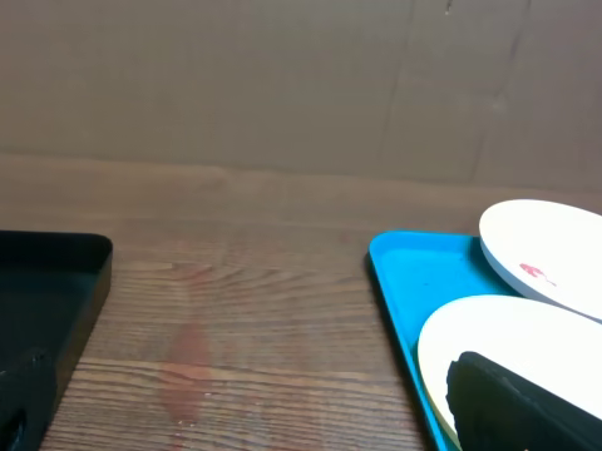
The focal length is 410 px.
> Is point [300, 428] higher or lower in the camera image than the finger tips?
Lower.
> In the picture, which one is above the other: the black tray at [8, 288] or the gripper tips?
The black tray at [8, 288].
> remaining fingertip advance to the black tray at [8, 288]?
About 22.2 cm.
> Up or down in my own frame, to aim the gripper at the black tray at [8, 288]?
Down.
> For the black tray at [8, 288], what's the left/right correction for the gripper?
Left: 21.4 cm.
